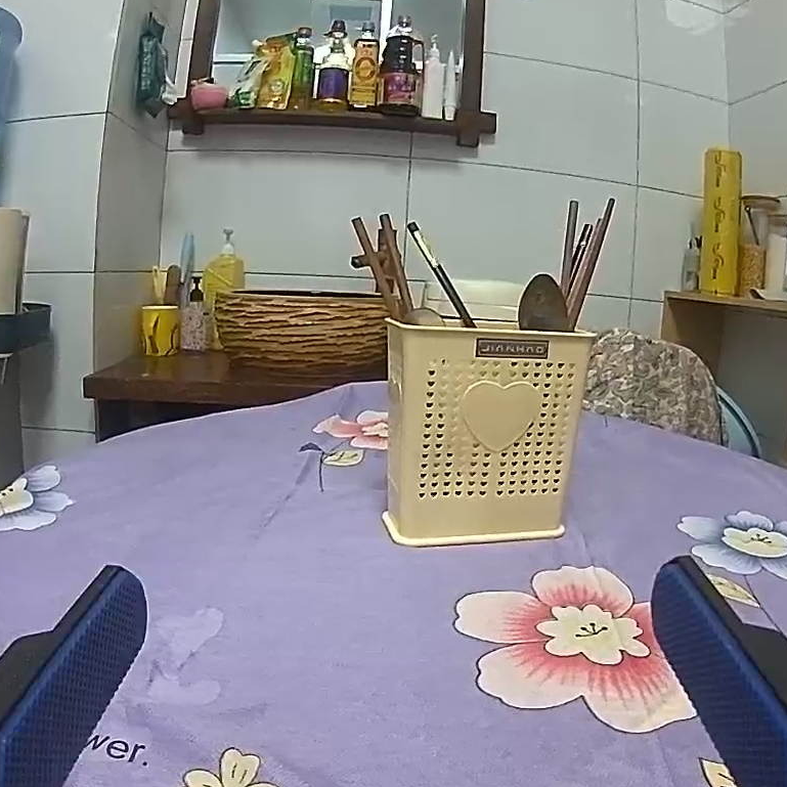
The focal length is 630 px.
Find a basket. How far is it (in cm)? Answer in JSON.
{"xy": [480, 404], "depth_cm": 42.5}
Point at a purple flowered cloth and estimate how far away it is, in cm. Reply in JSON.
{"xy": [378, 783], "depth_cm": 21.0}
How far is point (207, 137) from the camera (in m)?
1.39
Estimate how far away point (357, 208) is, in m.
1.46
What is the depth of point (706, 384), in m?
1.12
